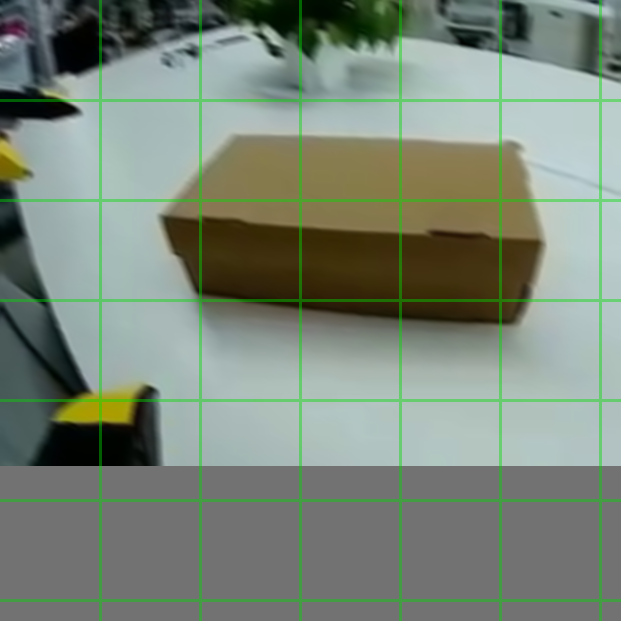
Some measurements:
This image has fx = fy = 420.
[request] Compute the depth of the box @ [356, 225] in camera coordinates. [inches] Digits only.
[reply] 11.6
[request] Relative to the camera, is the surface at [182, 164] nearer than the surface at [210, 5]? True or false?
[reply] true
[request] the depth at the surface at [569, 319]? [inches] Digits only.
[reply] 11.8
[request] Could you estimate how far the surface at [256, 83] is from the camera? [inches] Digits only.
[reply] 37.4
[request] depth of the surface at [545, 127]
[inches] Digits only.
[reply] 23.8
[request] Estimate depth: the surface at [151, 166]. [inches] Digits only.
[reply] 25.2
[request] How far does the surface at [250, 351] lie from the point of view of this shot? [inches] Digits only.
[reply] 13.1
